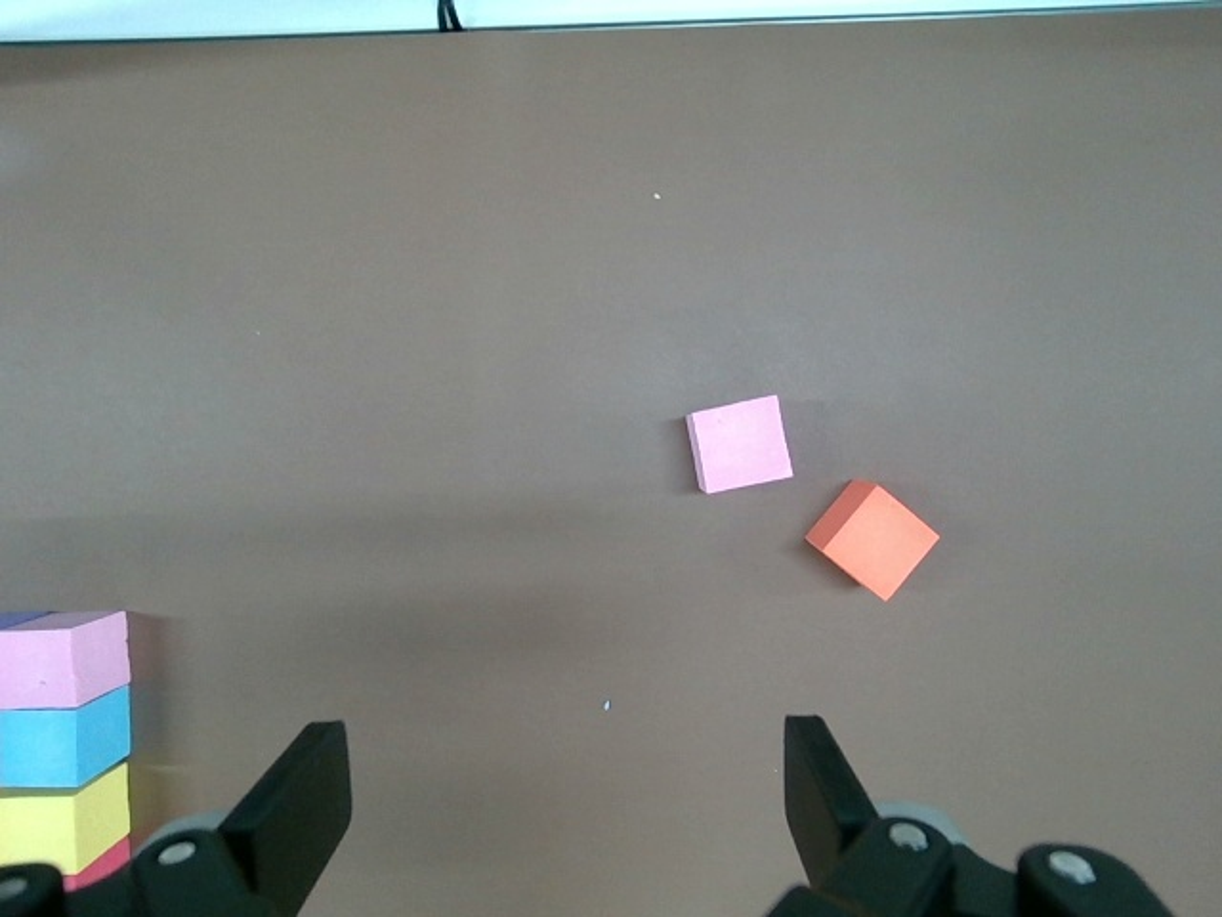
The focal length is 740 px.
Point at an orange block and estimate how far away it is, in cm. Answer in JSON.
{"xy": [867, 533], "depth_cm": 52.9}
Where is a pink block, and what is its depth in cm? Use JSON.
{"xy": [739, 449], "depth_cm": 53.1}
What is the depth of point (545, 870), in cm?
60.6
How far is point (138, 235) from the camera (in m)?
0.598
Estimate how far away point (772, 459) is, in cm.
53.1
